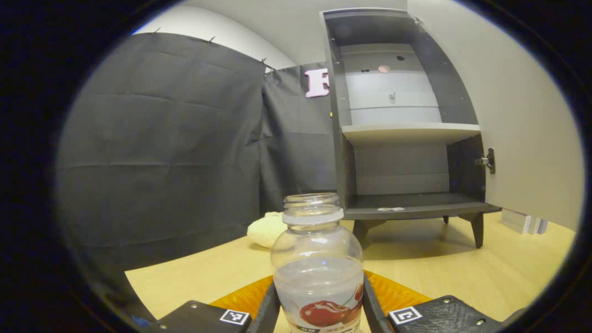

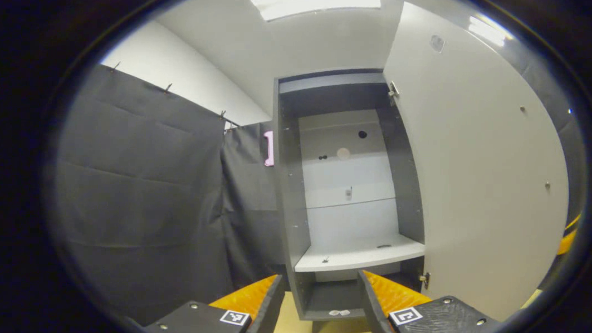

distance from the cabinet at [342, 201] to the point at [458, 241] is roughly 0.473 m
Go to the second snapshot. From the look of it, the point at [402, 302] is 0.060 m from the camera.
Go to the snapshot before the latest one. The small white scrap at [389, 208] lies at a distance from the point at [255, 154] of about 0.923 m.
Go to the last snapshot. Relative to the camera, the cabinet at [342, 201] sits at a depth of 0.655 m.
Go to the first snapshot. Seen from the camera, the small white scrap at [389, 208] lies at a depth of 0.360 m.
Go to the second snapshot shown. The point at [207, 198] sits 1.036 m from the camera.
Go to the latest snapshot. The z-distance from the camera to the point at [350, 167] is 0.688 m.
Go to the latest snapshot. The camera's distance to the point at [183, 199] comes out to 0.884 m.
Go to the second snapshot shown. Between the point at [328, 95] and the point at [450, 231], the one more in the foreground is the point at [450, 231].
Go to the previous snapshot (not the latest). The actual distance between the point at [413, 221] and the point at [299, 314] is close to 0.713 m.
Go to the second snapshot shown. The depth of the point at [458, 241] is 0.198 m.
